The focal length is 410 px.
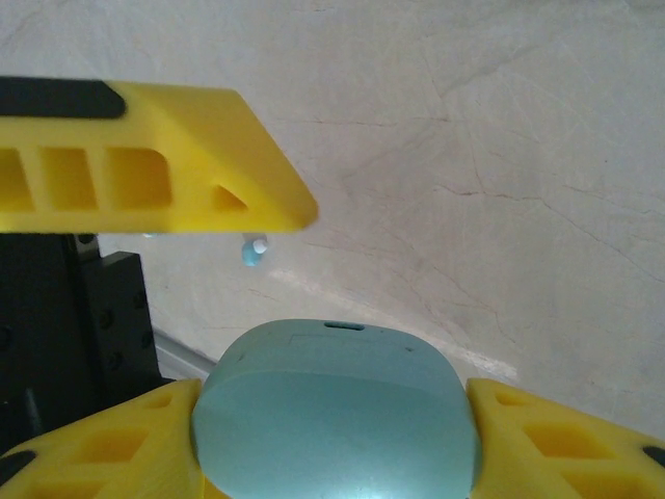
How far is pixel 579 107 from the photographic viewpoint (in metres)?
0.252

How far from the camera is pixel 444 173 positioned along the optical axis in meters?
0.292

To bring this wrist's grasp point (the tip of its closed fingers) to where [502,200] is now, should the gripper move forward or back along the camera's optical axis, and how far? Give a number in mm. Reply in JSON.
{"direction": "forward", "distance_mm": 188}

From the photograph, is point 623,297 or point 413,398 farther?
point 623,297

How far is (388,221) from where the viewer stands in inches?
12.44

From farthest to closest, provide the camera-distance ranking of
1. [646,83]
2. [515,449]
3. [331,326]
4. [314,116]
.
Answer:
[314,116]
[646,83]
[331,326]
[515,449]

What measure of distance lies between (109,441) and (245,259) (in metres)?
0.293

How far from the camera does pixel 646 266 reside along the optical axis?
256mm

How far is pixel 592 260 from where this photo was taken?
26.7 cm

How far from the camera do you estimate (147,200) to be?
0.238 feet

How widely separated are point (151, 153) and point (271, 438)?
0.192 ft

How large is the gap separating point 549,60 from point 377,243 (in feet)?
0.544

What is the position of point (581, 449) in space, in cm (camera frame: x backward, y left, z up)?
(-7.0, -4.4, -3.4)

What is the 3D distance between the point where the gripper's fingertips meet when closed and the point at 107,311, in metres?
0.079

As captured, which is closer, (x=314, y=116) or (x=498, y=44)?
(x=498, y=44)

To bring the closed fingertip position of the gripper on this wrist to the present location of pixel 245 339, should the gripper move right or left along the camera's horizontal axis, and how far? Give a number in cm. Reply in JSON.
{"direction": "left", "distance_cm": 1.9}

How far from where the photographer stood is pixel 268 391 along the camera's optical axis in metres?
0.078

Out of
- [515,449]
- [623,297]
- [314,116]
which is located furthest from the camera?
[314,116]

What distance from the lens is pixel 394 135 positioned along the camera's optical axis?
30.1cm

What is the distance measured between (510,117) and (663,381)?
0.199 meters

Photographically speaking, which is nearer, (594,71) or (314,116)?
(594,71)

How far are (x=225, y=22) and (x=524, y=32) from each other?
22.9 cm

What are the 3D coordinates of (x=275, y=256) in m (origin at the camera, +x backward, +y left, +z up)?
(-0.362, 0.046, -0.005)

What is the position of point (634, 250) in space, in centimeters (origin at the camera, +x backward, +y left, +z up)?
(-25.7, -19.5, 0.1)

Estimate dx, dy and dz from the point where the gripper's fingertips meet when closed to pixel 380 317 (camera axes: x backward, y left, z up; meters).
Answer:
(-0.242, -0.042, -0.019)

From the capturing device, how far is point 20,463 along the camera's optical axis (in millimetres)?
61

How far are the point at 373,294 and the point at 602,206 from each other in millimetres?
169
